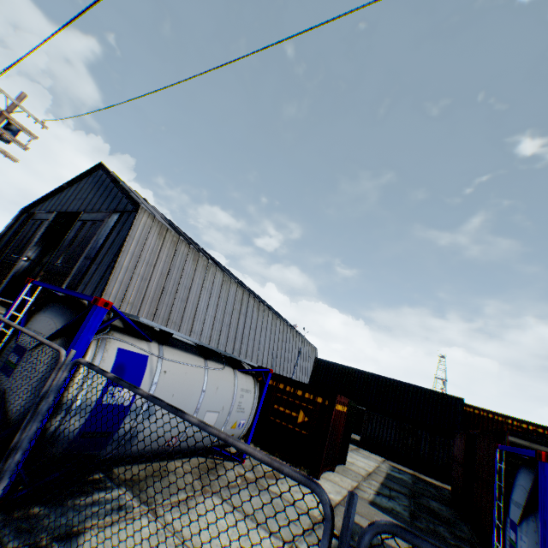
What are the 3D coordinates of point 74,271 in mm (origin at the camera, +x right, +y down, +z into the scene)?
(-15415, -165, 21125)

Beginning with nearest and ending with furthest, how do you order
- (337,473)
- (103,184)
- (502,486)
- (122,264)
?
(502,486) < (337,473) < (122,264) < (103,184)

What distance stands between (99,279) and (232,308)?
14395 millimetres

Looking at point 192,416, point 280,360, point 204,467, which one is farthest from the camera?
point 280,360

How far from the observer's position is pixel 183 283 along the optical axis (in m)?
24.5

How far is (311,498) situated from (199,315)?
65.5ft

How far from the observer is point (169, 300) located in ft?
74.6

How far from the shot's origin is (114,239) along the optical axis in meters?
21.1

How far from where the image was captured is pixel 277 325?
41.7m

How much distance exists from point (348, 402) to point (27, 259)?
41213mm

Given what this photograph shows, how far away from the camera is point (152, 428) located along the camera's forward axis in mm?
5812

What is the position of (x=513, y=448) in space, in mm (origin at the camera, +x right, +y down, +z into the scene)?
(4596, 3346, 5262)

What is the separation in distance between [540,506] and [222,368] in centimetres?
667

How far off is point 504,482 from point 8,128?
63.7 ft

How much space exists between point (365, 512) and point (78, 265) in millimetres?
23584

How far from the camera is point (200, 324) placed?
85.3 feet

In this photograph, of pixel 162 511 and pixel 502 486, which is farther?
pixel 502 486

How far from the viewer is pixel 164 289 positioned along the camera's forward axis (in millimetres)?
22438

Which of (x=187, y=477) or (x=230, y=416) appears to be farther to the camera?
(x=230, y=416)

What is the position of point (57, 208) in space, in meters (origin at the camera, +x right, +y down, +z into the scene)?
(-22.88, -6.93, 29.00)

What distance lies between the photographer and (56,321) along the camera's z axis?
5.03m

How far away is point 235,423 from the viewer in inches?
329

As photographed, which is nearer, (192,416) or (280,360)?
(192,416)
